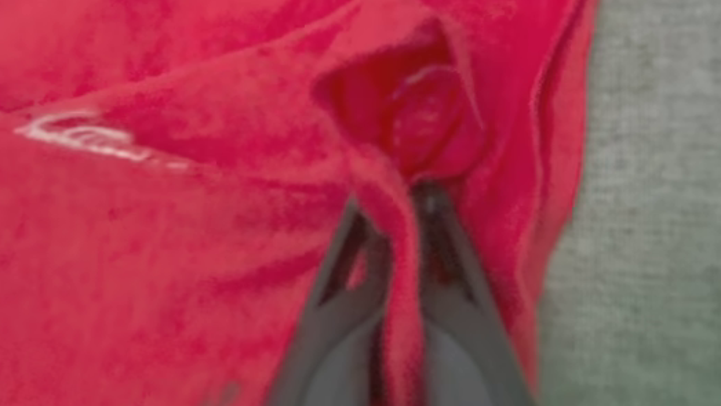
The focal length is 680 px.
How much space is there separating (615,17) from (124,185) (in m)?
0.079

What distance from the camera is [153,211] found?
0.104m

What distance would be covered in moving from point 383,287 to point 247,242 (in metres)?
0.026

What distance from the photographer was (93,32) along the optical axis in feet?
0.378

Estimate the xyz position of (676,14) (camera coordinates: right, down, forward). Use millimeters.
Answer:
(47, -28, 95)

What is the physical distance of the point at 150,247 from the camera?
10.4cm

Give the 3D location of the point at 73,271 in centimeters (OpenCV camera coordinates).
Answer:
(-4.4, 1.0, 10.7)

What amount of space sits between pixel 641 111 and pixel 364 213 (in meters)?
0.042

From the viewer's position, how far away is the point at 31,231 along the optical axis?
0.109 metres

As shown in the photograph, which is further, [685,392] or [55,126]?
[55,126]

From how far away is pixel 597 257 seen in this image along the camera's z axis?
0.297 ft

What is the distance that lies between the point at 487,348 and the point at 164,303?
52mm

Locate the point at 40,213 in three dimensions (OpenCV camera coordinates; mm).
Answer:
(-51, 1, 109)

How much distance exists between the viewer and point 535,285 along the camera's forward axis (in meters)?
0.091

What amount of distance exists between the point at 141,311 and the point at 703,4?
9.5cm

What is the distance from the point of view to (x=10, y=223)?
110 millimetres

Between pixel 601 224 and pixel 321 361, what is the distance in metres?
0.044

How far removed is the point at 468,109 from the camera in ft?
0.303

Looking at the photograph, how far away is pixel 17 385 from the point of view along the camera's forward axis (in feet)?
0.347
